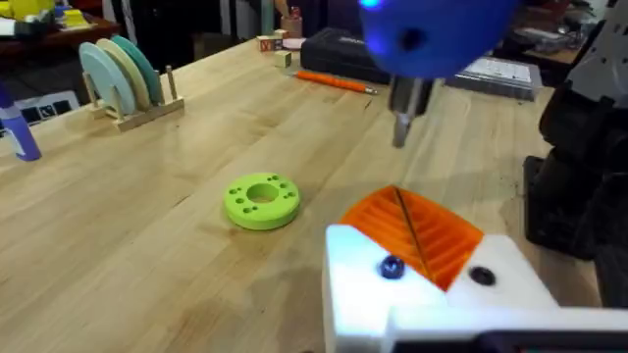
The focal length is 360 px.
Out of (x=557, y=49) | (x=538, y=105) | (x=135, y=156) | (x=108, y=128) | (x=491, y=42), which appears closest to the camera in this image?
(x=491, y=42)

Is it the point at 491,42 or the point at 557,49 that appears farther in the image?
the point at 557,49

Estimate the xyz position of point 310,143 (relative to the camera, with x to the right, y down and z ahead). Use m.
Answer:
(-0.001, -0.058, 0.561)

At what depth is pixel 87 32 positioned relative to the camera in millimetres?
1328

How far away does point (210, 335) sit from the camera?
29.8 cm

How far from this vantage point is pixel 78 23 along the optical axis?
1371 mm

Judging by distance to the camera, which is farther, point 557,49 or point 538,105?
point 557,49

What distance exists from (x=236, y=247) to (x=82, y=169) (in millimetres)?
256

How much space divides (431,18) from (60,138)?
1.971ft

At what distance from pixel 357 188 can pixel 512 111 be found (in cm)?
44.0

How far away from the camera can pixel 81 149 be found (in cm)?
51.0

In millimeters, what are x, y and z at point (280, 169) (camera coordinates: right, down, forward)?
(-43, -16, 498)

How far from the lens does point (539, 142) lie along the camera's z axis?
612 millimetres

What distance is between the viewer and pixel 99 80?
0.547 metres

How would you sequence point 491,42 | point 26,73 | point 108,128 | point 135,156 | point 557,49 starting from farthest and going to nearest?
point 26,73 → point 557,49 → point 108,128 → point 135,156 → point 491,42

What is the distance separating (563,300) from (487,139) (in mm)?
321

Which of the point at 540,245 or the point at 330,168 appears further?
the point at 330,168

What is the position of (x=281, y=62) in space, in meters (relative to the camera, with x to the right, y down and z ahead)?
(-0.070, -0.273, 0.826)

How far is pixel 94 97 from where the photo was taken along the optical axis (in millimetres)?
579

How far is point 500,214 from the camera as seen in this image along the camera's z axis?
17.76 inches

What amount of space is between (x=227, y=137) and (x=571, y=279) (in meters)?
0.475

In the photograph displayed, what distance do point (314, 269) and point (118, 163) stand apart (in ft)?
1.038

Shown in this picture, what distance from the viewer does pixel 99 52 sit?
51.1 centimetres
